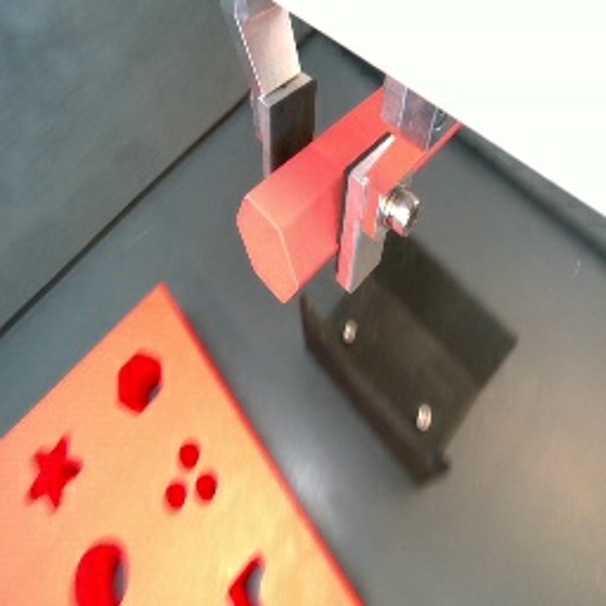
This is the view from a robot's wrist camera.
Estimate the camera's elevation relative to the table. Roughly 298 millimeters.
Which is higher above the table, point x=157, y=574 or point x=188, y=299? Point x=157, y=574.
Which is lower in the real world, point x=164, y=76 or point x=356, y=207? Point x=164, y=76.
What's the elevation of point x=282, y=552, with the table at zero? Roughly 50 millimeters.
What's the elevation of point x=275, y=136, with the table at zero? Roughly 198 millimeters.
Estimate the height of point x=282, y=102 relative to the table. Roughly 205 millimeters.
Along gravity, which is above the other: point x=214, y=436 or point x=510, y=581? Point x=214, y=436.
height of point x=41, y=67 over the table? Roughly 91 millimeters.
